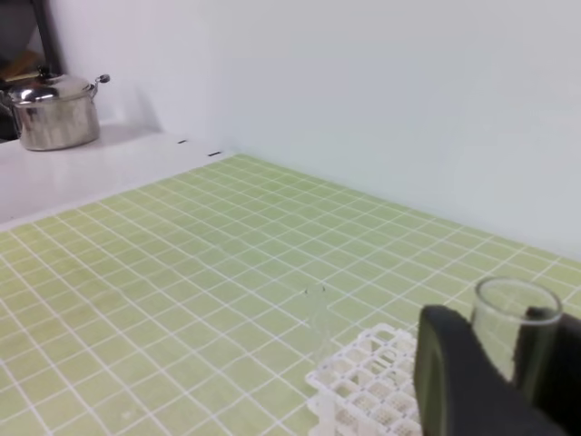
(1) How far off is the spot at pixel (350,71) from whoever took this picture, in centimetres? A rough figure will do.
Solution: 89cm
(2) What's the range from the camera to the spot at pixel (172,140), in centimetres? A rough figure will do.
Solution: 135cm
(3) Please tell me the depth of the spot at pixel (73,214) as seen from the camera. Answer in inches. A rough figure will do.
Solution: 38in
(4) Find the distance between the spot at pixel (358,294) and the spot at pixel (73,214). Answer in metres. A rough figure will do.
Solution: 0.54m
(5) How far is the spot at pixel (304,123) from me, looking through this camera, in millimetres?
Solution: 1022mm
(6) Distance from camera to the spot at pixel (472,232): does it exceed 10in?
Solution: Yes
